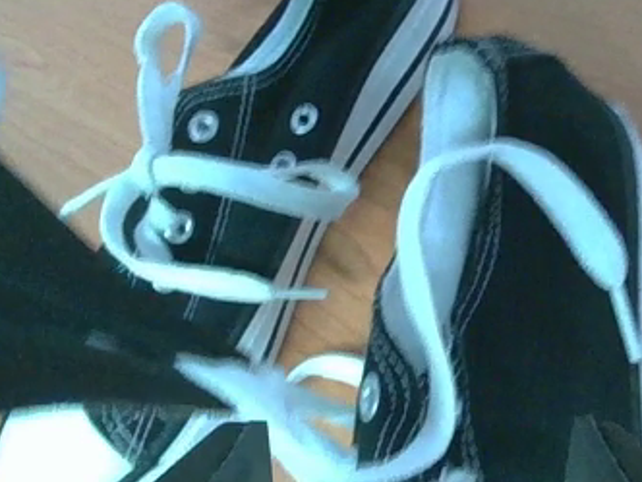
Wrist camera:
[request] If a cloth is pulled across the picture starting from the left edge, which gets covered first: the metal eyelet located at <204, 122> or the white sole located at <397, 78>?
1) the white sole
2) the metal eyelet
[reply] 2)
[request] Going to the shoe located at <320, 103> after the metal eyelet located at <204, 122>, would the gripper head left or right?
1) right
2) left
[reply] 1)
